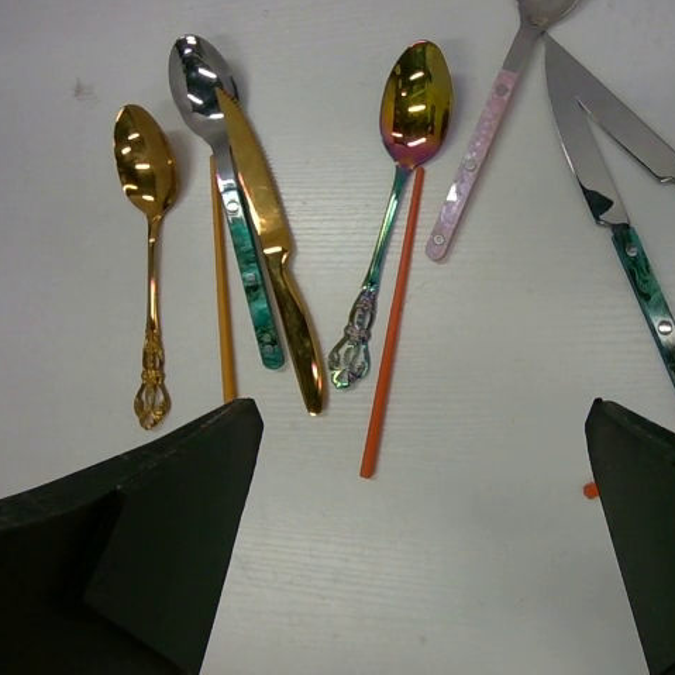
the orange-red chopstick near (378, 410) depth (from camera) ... 33.1 centimeters.
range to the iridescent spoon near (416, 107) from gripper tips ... 21.4 centimeters.
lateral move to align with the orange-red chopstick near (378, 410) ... 2.5 centimeters left.
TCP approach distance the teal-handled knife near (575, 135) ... 21.0 centimeters.
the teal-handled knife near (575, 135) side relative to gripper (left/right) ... Right.
